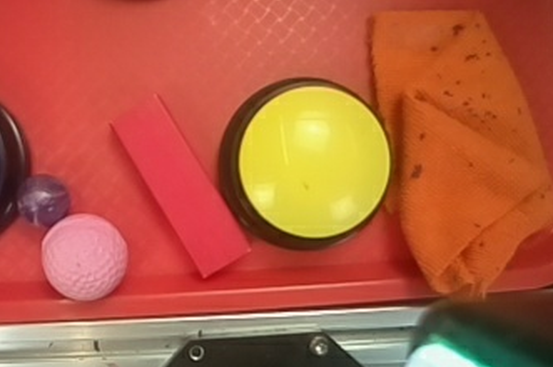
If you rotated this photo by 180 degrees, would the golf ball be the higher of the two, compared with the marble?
Yes

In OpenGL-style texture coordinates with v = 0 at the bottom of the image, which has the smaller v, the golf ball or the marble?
The golf ball

